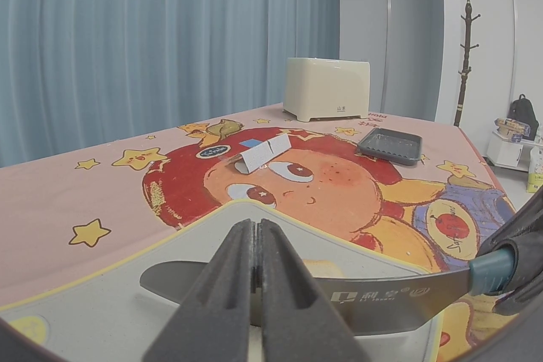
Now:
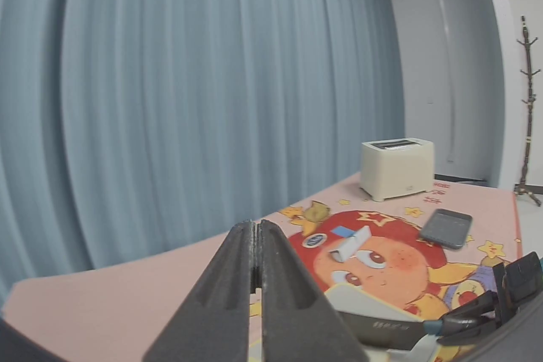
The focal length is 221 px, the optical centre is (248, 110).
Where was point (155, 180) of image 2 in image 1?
[51, 109]
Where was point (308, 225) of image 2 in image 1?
[209, 138]
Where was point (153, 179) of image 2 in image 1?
[49, 109]
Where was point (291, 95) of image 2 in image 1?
[218, 27]
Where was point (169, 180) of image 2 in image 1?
[66, 109]
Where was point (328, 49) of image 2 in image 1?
out of view
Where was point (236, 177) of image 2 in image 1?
[148, 112]
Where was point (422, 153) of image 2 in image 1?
[357, 71]
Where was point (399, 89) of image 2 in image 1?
[335, 49]
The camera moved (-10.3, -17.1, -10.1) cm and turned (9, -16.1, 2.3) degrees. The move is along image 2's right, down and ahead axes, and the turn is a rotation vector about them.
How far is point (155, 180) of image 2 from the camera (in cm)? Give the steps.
In image 1: (51, 109)
Lens distortion: too large to triangulate
Estimated depth ~ 89.9 cm
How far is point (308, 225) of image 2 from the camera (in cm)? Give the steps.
In image 1: (209, 138)
Lens distortion: too large to triangulate
Estimated depth ~ 50.4 cm
